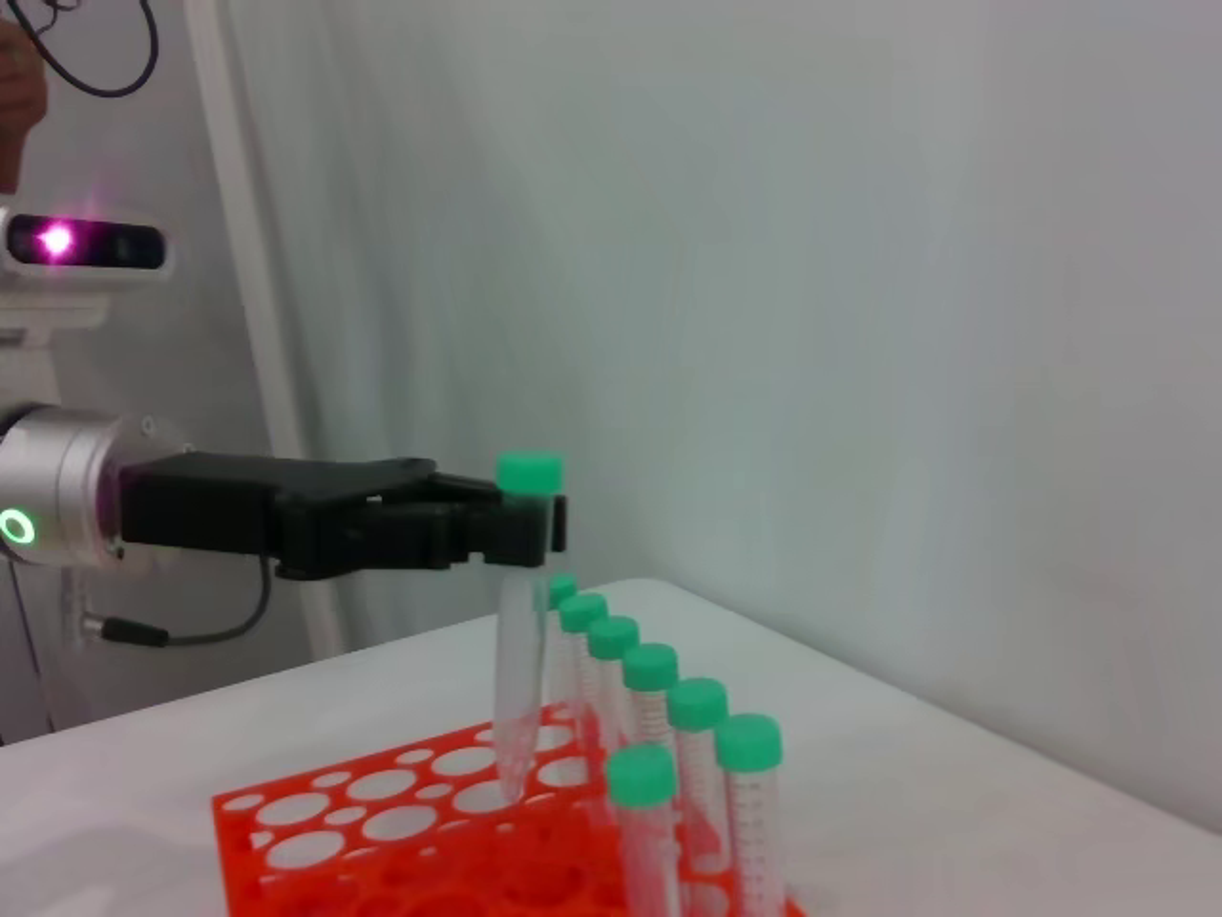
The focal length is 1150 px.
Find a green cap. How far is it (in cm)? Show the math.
Position in the image: (749, 736)
Edge pixels: (716, 744), (781, 744)
Apparent size = 781 - 716 = 65 px
True size ≈ 2.0 cm
Distance from the camera = focal length * true size / apparent size = 1150 * 2.0 / 65 = 35.4 cm
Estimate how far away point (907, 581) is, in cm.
63.5
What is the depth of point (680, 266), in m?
0.762
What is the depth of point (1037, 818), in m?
0.508
